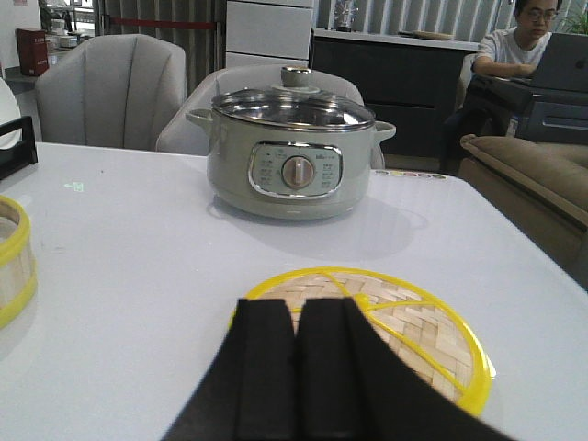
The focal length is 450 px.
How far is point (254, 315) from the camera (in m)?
0.110
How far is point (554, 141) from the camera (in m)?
1.730
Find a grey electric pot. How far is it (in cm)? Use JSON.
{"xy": [290, 153], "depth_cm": 56.3}
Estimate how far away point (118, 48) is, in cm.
146.3
